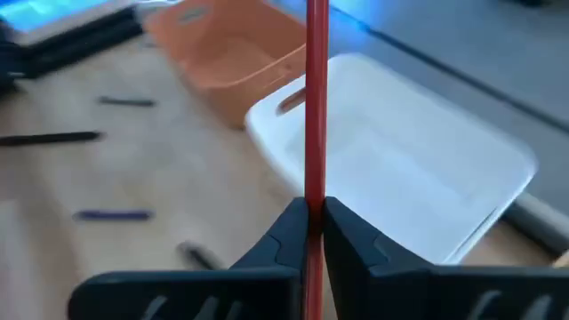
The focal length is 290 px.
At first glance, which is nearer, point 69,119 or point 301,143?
point 301,143

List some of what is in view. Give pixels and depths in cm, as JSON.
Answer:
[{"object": "red pencil", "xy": [315, 106], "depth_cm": 9.7}]

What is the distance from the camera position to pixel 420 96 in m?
0.25

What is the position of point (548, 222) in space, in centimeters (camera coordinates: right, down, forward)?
(22.8, 5.5, 25.2)

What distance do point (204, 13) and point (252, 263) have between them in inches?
17.36

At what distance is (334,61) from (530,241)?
0.802 feet

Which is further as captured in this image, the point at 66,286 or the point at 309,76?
the point at 66,286

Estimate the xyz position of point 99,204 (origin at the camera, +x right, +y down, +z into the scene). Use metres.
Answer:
(-0.201, 0.047, 0.301)

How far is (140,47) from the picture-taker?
1.542 ft

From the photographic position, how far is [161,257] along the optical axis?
0.865 ft

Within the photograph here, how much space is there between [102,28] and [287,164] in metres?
0.45

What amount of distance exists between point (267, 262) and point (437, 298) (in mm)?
35

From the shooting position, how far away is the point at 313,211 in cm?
9.8

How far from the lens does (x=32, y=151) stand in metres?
0.35

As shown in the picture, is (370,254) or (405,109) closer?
(370,254)

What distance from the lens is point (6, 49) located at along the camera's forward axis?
431 millimetres

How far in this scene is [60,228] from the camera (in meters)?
0.29

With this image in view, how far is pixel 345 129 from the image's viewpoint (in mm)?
333
